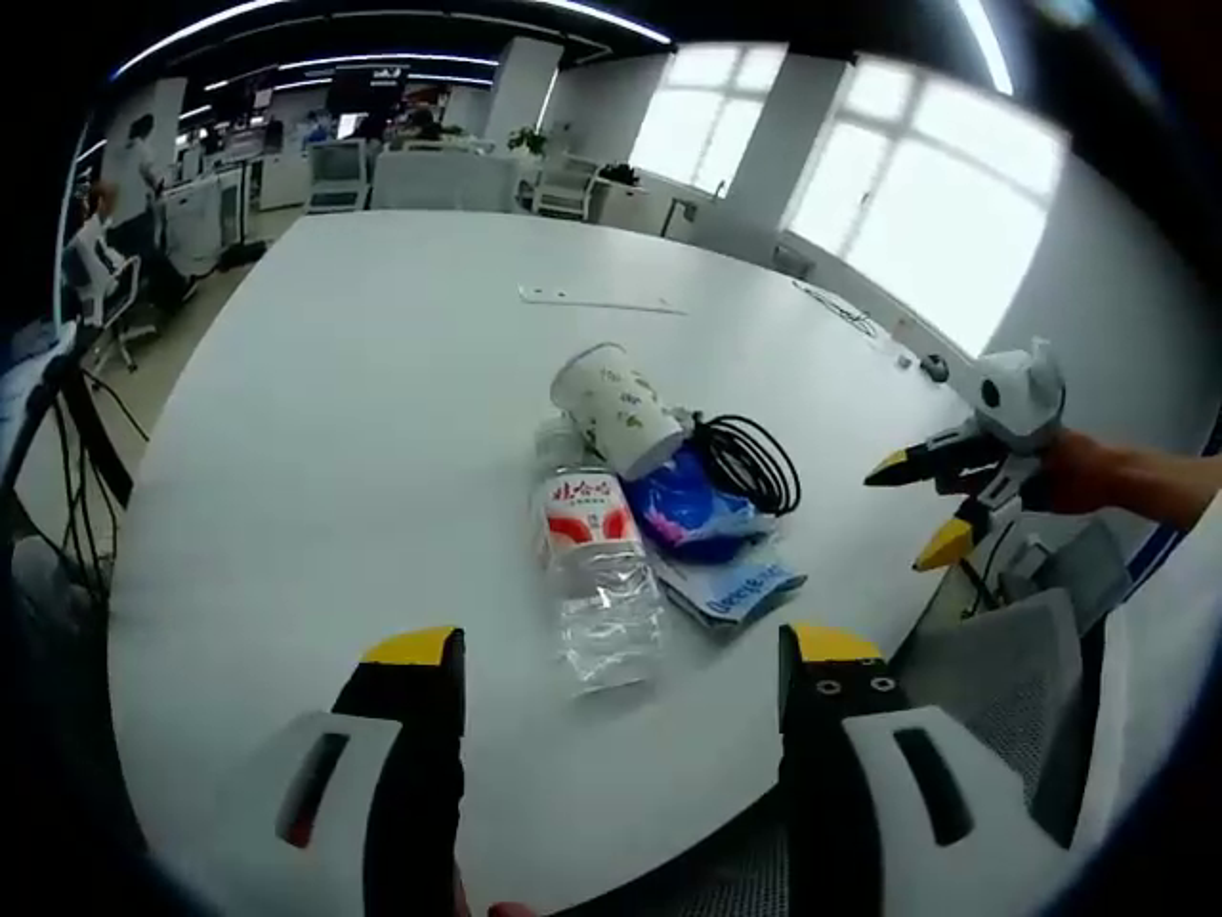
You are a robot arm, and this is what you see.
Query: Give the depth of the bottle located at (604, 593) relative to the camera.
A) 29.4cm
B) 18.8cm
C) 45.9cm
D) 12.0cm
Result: B) 18.8cm
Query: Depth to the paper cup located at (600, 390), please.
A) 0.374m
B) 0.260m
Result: B) 0.260m
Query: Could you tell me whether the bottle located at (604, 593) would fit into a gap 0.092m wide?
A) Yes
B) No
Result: A) Yes
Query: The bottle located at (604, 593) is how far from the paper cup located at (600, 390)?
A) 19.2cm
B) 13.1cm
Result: B) 13.1cm
